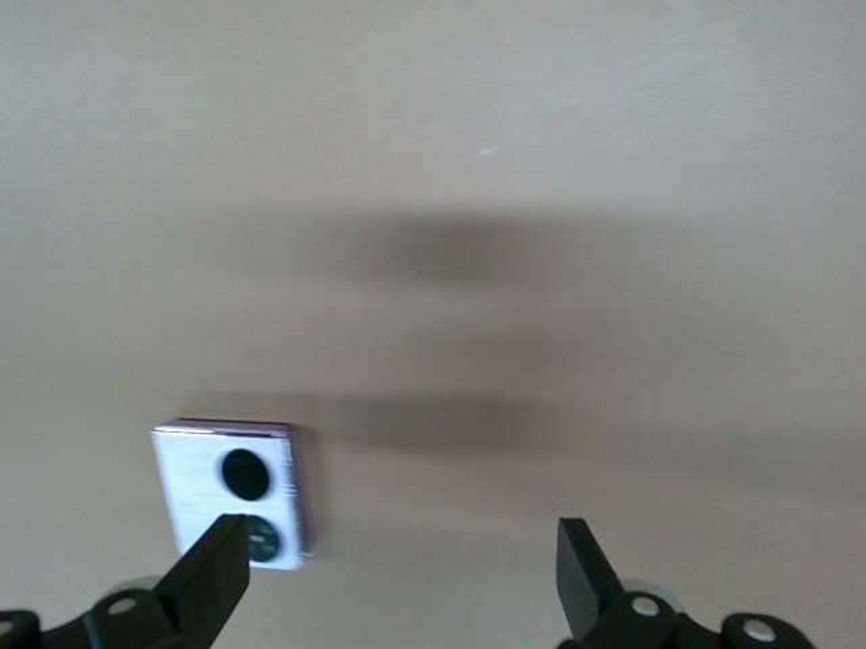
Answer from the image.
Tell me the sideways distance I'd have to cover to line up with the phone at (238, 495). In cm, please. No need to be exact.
Looks like 10 cm to the left.
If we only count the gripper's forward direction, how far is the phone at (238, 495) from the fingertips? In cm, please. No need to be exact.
Roughly 11 cm.
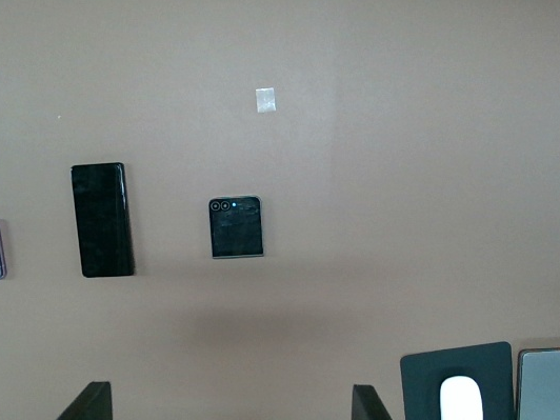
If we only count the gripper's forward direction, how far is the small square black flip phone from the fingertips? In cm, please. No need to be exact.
Roughly 41 cm.
